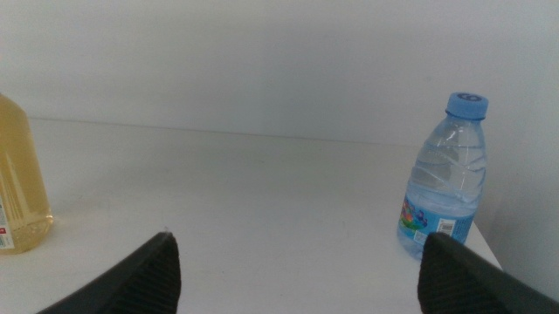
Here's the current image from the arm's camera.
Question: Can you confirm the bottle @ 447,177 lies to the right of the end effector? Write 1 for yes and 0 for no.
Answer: 1

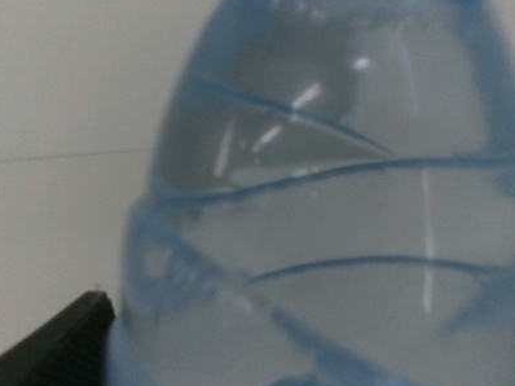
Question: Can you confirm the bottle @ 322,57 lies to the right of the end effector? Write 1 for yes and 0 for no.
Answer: 1

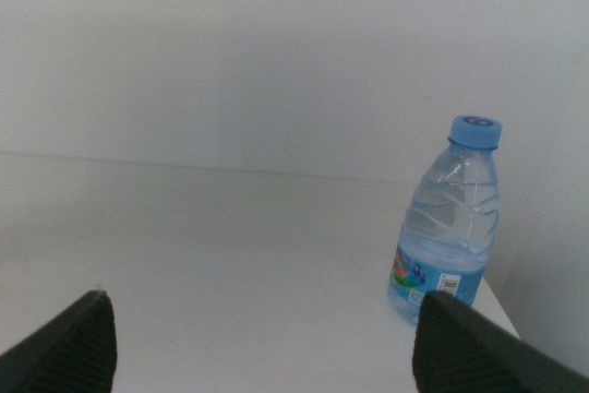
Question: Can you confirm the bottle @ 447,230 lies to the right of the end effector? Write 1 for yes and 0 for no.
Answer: 1

